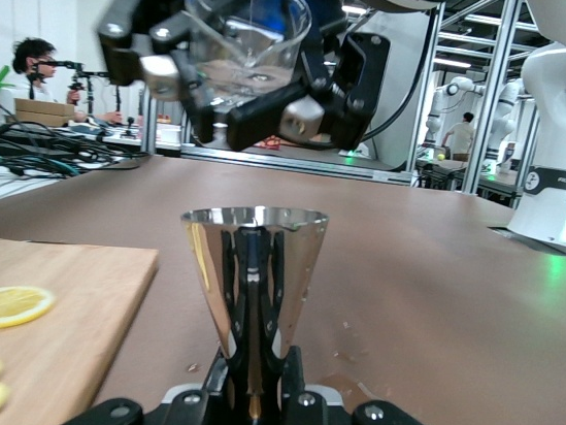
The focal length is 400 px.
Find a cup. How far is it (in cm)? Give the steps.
Location: (252, 25)
Edges: (192, 53), (306, 5)
Span in pixels = √((306 - 192)² + (53 - 5)²) = 124 px
Physical span ≈ 6.8 cm
Distance from the camera = focal length · physical span / span in pixels = 400 · 6.8 / 124 = 21.9 cm
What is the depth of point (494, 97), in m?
1.396
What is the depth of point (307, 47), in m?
0.218
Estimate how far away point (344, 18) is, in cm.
24.1
